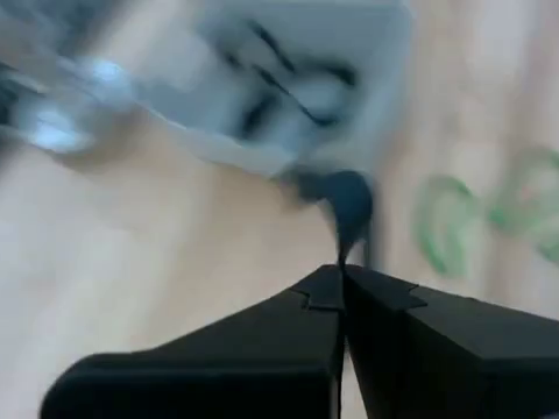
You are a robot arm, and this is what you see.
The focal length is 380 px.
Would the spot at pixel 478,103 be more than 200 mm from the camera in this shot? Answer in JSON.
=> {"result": true}
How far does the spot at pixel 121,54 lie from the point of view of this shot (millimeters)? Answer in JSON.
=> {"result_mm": 506}
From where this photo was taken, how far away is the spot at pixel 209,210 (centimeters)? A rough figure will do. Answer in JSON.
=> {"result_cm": 34}
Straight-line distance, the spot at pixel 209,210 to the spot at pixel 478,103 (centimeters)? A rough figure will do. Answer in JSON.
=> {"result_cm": 25}
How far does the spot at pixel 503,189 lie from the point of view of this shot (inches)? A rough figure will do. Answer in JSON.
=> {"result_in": 10}
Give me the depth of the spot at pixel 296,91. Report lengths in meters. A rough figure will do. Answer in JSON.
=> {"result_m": 0.37}
